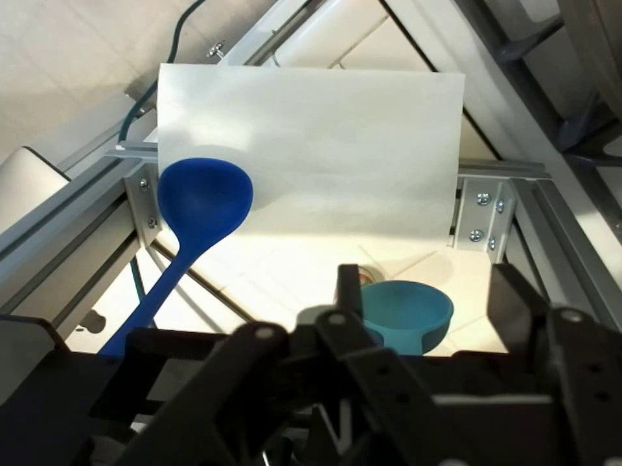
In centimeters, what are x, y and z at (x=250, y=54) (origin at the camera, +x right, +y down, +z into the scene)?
(-6.1, -18.3, 49.2)

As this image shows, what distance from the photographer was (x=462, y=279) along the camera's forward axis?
52.9 cm

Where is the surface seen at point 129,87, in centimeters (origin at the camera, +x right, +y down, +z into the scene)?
(-54.1, -43.7, 147.0)

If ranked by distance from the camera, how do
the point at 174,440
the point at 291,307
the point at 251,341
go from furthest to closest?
the point at 291,307 > the point at 251,341 > the point at 174,440

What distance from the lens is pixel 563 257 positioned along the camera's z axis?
1.019 ft

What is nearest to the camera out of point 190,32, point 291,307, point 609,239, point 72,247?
point 72,247

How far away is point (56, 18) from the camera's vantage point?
1.401m

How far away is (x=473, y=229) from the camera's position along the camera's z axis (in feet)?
1.454

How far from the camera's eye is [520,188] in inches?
15.67

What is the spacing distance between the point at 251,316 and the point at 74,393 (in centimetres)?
36.4

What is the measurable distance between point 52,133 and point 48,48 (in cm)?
48.3

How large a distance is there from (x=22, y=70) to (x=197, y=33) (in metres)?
0.576

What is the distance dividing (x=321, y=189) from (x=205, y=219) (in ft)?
0.360

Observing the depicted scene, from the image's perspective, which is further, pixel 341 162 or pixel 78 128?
pixel 78 128

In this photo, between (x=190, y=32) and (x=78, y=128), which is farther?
(x=190, y=32)

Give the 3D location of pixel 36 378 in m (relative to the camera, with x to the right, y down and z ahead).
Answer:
(-0.146, 0.078, 0.263)

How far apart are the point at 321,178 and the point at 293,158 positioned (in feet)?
0.103

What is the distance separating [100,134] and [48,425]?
3.771ft

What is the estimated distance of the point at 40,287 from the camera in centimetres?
34.2

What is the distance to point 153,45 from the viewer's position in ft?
4.570

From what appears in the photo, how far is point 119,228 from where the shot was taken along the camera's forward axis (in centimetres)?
43.6

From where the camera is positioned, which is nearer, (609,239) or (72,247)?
(72,247)

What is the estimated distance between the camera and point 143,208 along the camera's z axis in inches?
18.24
